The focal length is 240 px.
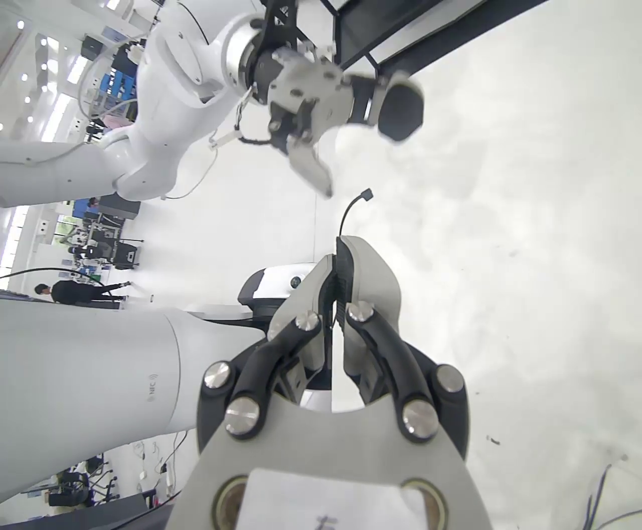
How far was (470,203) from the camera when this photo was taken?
27.3cm

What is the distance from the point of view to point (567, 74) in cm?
22.8

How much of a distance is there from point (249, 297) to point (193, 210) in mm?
2100

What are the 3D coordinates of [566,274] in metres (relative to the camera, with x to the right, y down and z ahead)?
(0.217, 0.018, 0.207)

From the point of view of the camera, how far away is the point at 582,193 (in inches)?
8.20

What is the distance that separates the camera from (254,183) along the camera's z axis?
2.017 m

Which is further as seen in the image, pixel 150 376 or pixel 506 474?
pixel 150 376

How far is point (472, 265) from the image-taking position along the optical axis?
260mm

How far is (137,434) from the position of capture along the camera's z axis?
33.7cm

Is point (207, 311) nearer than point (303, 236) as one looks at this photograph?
Yes

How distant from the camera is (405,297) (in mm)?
303

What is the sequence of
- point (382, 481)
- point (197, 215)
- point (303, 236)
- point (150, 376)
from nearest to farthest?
point (382, 481), point (150, 376), point (303, 236), point (197, 215)

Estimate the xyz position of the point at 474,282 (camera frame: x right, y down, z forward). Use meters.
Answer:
(0.161, 0.030, 0.255)

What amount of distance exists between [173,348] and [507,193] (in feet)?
1.664

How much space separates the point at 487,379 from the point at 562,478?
3.69 inches

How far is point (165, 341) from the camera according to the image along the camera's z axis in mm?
377

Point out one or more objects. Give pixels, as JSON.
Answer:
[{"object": "thin black zip tie", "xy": [350, 208]}]

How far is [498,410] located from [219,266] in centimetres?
221.4
